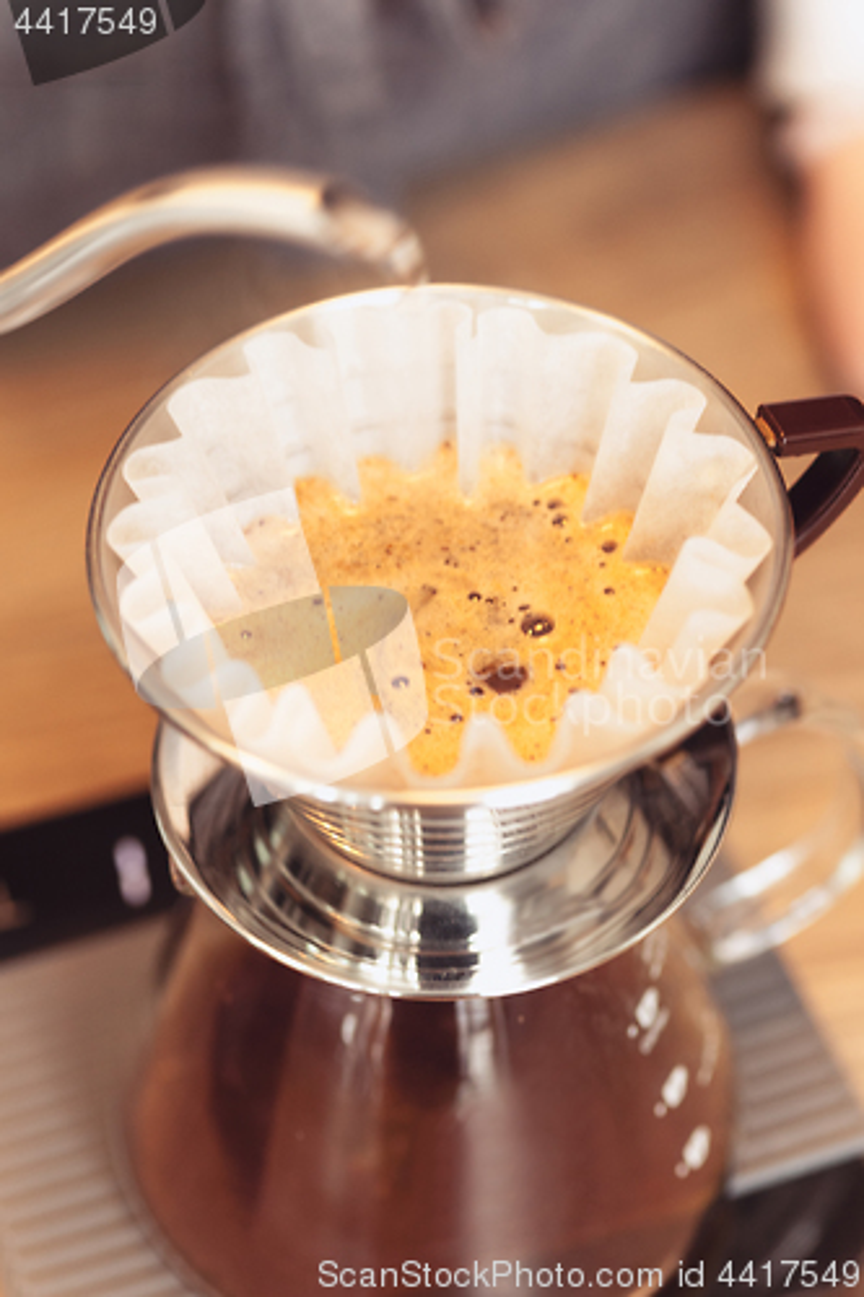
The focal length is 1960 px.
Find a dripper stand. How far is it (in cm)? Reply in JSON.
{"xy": [444, 914], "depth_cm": 32.7}
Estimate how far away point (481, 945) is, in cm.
32.2
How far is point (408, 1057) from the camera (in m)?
0.341
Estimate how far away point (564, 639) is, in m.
0.323
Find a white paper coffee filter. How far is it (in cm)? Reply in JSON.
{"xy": [406, 421], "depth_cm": 34.3}
